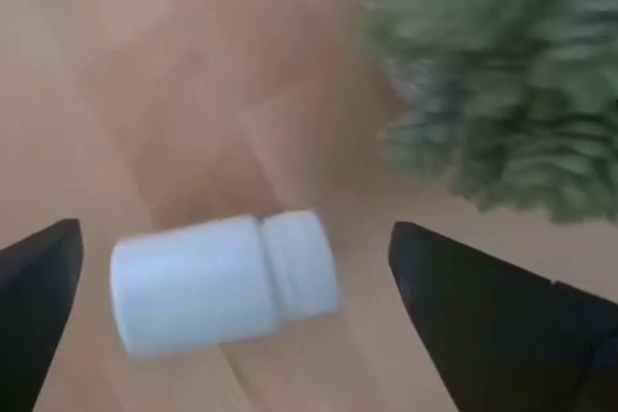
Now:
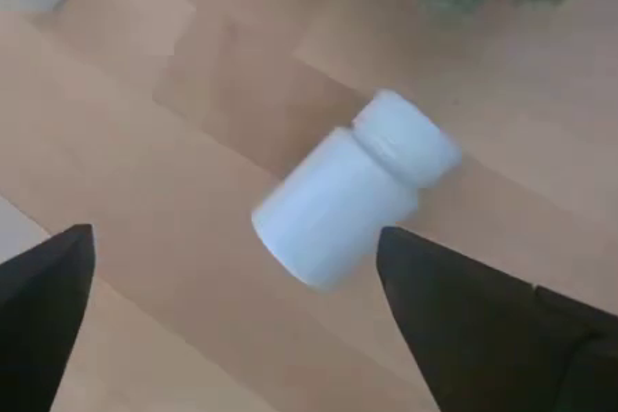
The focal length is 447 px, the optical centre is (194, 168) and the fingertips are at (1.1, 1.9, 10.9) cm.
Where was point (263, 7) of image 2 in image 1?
[235, 58]
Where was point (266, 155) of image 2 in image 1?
[158, 198]
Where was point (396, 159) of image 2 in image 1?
[284, 279]
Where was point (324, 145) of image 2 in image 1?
[225, 222]
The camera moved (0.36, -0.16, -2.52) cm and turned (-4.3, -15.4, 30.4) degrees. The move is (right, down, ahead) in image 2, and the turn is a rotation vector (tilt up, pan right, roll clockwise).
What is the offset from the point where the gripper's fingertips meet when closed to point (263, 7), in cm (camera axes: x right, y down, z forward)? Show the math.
In image 1: (235, 58)
Lens distortion: small
With the camera's turn undone = (235, 58) rotated by (4.3, 15.4, -30.4) degrees = (282, -21)
Disparity in y = -21 - 7 = -28 px
Pixels from centre = -21 - 168 = -189 px
Depth = (focal length * move down - pixels from centre * move ahead) / disparity = (447 * (-0.16) - (-189) * (-2.52)) / (-28) = (-71.52 - 476.28) / (-28) = -547.8 / (-28) = 19.6 cm
Right of the camera = (x - centre x) * depth / focal length = (263 - 194) * 19.6 / 447 = 3.0 cm
Down from the camera = (y - centre y) * depth / focal length = (7 - 168) * 19.6 / 447 = -7.1 cm
From the fingertips = (right, down, depth) - fingertips = (3.0, -7.1, 19.6) - (1.1, 1.9, 10.9) = (1.9, -9.0, 8.7) cm
If I closed now, would that point be between the fingertips? no
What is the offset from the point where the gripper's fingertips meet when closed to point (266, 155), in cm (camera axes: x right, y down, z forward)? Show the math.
In image 1: (158, 198)
Lens distortion: small
With the camera's turn undone = (158, 198) rotated by (4.3, 15.4, -30.4) degrees = (285, 149)
Disparity in x = 285 - 266 = 19 px
Pixels from centre = 285 - 194 = 91 px
Depth = (focal length * move right - pixels from centre * move ahead) / disparity = (447 * 0.36 - 91 * (-2.52)) / 19 = (160.92 - (-229.32)) / 19 = 390.24 / 19 = 20.5 cm
Right of the camera = (x - centre x) * depth / focal length = (266 - 194) * 20.5 / 447 = 3.3 cm
Down from the camera = (y - centre y) * depth / focal length = (155 - 168) * 20.5 / 447 = -0.6 cm
From the fingertips = (right, down, depth) - fingertips = (3.3, -0.6, 20.5) - (1.1, 1.9, 10.9) = (2.2, -2.5, 9.6) cm
If I closed now, would that point be between the fingertips? no
